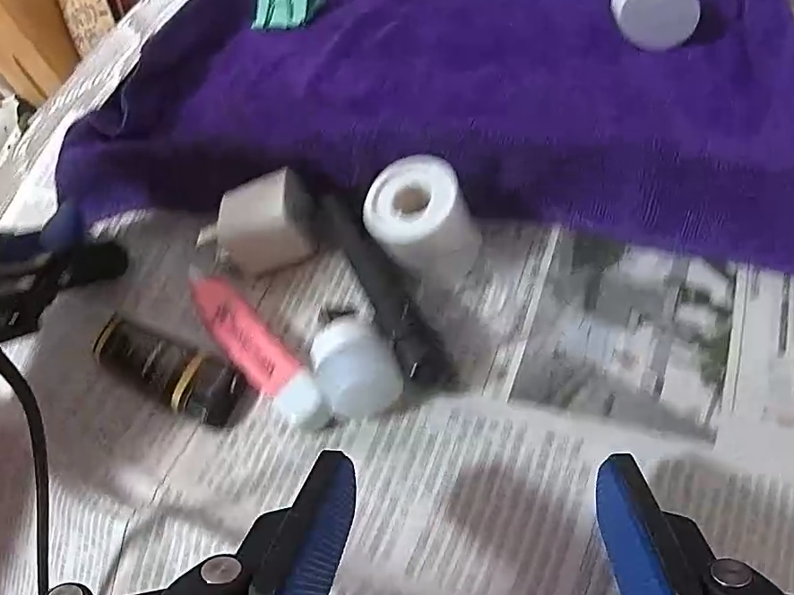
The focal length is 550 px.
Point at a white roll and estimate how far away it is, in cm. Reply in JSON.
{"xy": [418, 217], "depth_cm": 15.6}
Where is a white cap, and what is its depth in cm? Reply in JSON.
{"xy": [656, 7], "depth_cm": 19.1}
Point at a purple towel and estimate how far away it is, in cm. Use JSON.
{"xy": [467, 39], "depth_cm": 23.4}
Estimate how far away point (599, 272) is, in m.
0.171
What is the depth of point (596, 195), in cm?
16.2
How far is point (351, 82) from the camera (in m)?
0.234
